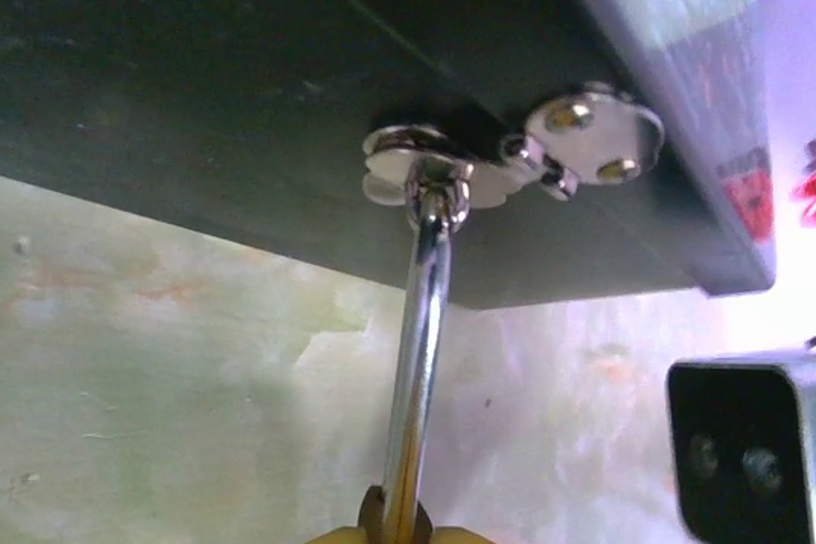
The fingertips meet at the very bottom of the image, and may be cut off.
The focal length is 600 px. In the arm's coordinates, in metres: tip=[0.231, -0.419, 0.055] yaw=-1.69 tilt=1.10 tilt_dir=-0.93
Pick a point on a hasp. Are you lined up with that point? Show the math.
Hasp: pixel (428, 163)
Going straight down, the gripper lands at: (232, 504)
Offset right in the picture ≈ -0.024 m, ignoring height (the point only appears right of the landing spot because of the viewpoint)
Offset up in the picture ≈ 0.046 m
Picture right, in the arm's axes = (cos(yaw), sin(yaw)) = (cos(-1.69), sin(-1.69)) = (-0.119, -0.993)
Picture up, in the arm's axes = (-sin(yaw), cos(yaw)) = (0.993, -0.119)
Move = offset right · picture right + offset up · picture up = -0.024 · (-0.119, -0.993) + 0.046 · (0.993, -0.119) = (0.049, 0.018) m
Goal = tip + move = (0.231, -0.419) + (0.049, 0.018) = (0.280, -0.401) m
Distance to move = √(0.049² + 0.018²) = 0.052 m
Lined up (within 0.02 m)? 0.052 ≥ 0.02, so no
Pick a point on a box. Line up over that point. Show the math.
Box: pixel (207, 95)
Going straight down, the gripper lands at: (232, 504)
Offset right in the picture ≈ -0.044 m
Offset up in the picture ≈ 0.050 m
Picture right, in the arm's axes = (cos(yaw), sin(yaw)) = (cos(-1.69), sin(-1.69)) = (-0.119, -0.993)
Picture up, in the arm's axes = (-sin(yaw), cos(yaw)) = (0.993, -0.119)
Move = offset right · picture right + offset up · picture up = -0.044 · (-0.119, -0.993) + 0.050 · (0.993, -0.119) = (0.055, 0.038) m
Goal = tip + move = (0.231, -0.419) + (0.055, 0.038) = (0.286, -0.381) m
Distance to move = √(0.055² + 0.038²) = 0.067 m
Lined up already (within 0.02 m)? 0.067 ≥ 0.02, so no
